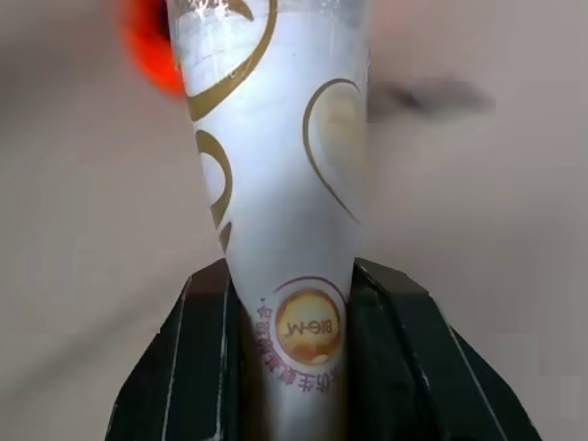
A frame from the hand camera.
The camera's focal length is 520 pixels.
**please estimate depth for the spot at pixel x=336, y=416
Roughly is fine.**
7 cm

**Quick check: how far is the spot at pixel x=336, y=416 from the spot at pixel x=248, y=70? Roughly is fine.**
5 cm

**the spot at pixel x=248, y=70 further than 3.8 cm from cam**
yes

**Looking at this photo, what's the depth of the spot at pixel x=393, y=403? Roughly is fine.**
6 cm

**From the spot at pixel x=393, y=403, how far is the spot at pixel x=289, y=197? Roughly is fine.**
3 cm

**Distance from the spot at pixel x=328, y=109 to the spot at pixel x=331, y=257? Roughly is fine.**
2 cm

**Guess how far the spot at pixel x=328, y=109 is from the lens. Roughly is fine.**
7 cm

